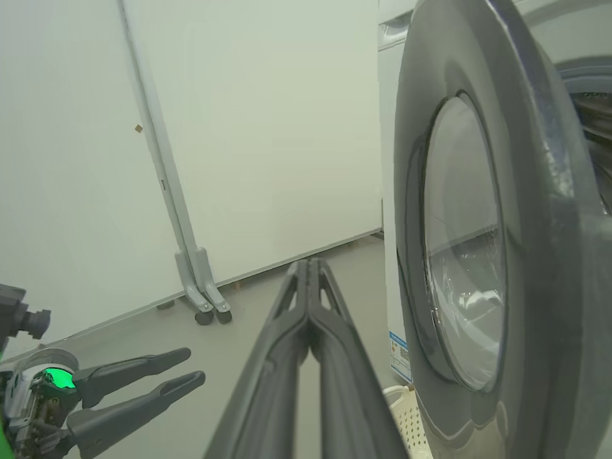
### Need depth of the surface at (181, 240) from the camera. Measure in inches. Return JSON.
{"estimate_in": 49.2}

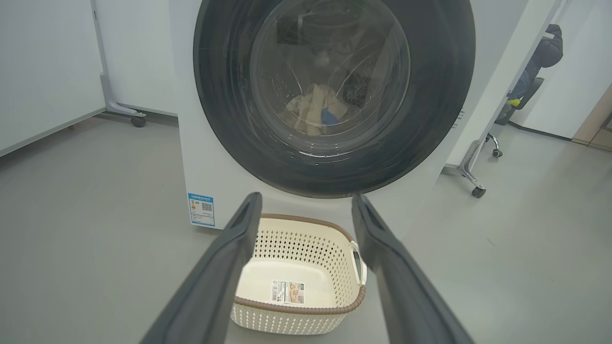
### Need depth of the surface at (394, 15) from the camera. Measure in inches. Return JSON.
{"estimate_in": 14.0}

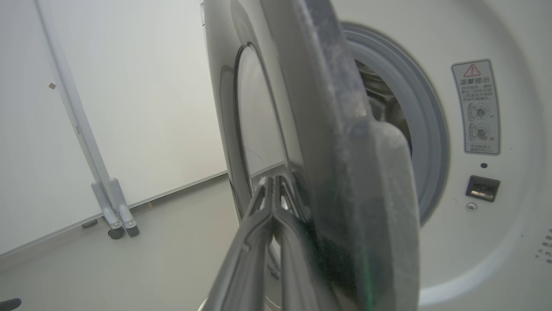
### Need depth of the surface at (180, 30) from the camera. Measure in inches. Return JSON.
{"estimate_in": 42.8}

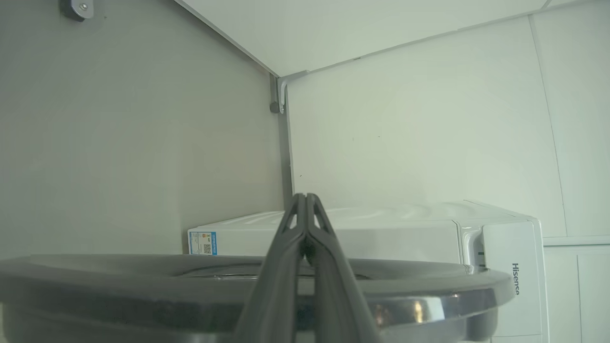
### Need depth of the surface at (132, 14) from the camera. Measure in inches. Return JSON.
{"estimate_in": 23.7}

